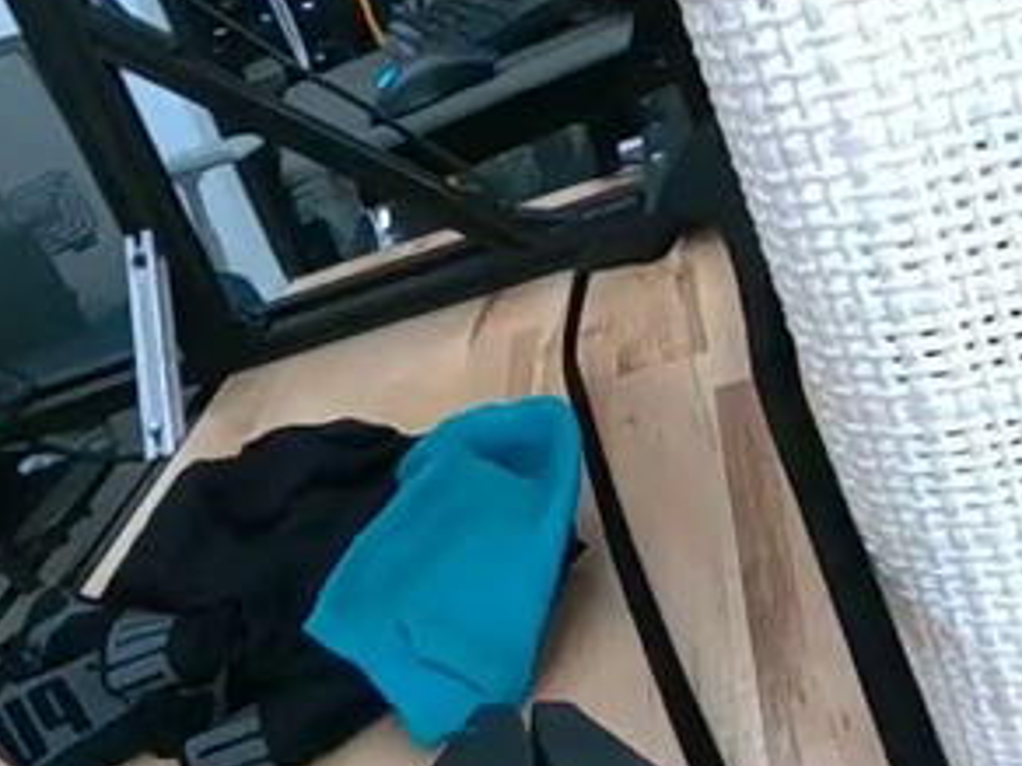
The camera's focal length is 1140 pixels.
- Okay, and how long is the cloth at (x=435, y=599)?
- Around 0.119 m
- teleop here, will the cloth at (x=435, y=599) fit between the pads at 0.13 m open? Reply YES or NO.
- YES
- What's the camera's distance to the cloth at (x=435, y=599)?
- Around 0.379 m
